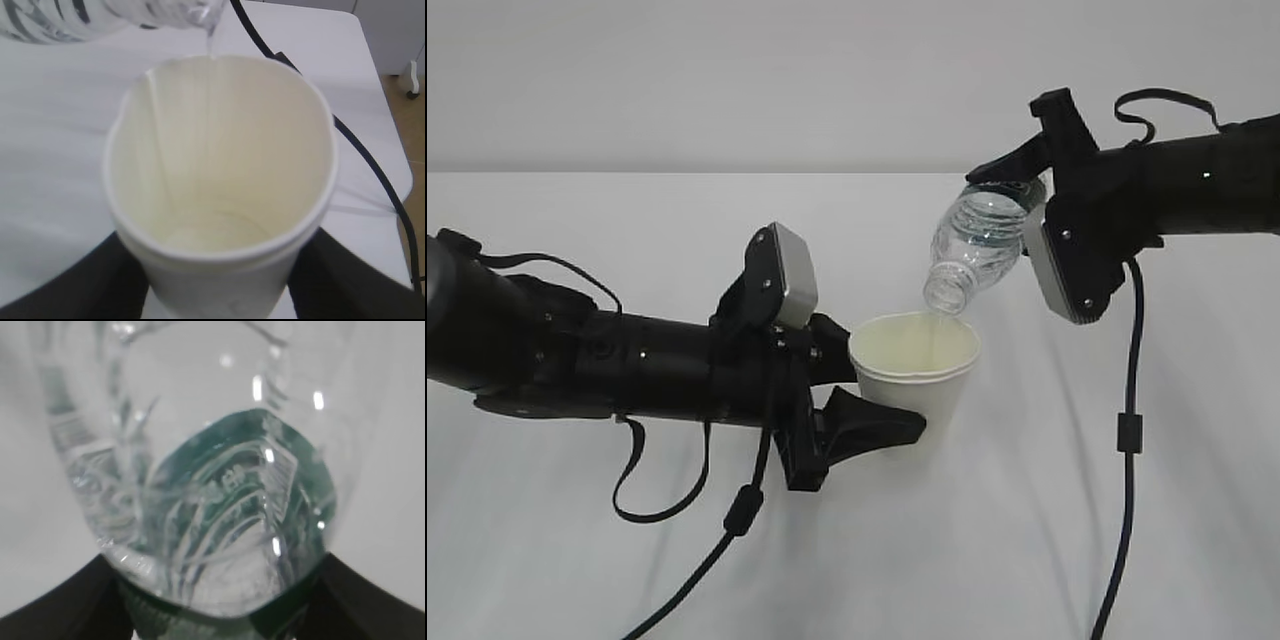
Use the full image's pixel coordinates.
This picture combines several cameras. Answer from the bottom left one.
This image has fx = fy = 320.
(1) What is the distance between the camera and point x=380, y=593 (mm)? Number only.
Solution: 76
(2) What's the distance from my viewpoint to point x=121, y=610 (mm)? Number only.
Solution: 88
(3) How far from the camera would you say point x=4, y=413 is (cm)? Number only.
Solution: 20.3
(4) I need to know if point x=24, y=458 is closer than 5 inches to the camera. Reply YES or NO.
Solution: NO.
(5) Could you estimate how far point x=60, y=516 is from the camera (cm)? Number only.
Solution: 25.7
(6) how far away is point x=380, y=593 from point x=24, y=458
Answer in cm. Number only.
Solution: 22.4
